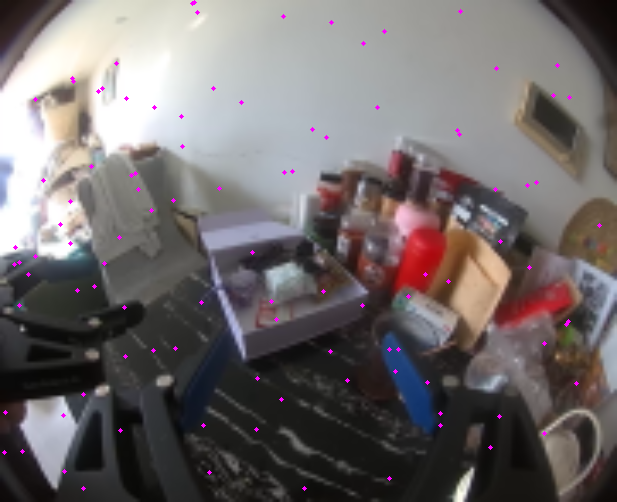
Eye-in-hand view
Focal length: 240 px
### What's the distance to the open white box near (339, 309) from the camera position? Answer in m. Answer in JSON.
{"result_m": 0.376}

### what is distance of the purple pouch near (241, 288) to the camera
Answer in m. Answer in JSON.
{"result_m": 0.410}

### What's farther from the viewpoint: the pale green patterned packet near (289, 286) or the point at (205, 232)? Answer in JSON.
{"result": "point at (205, 232)"}

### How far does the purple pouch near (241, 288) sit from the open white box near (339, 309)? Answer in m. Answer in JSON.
{"result_m": 0.176}

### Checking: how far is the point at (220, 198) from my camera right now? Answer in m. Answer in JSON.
{"result_m": 0.925}

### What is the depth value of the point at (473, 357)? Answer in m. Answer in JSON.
{"result_m": 0.351}

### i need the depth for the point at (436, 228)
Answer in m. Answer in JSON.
{"result_m": 0.454}

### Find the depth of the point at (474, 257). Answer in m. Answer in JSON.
{"result_m": 0.332}

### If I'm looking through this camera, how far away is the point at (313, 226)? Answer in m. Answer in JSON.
{"result_m": 0.589}

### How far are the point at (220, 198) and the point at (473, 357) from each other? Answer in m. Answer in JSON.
{"result_m": 1.009}

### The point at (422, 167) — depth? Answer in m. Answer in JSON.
{"result_m": 0.424}

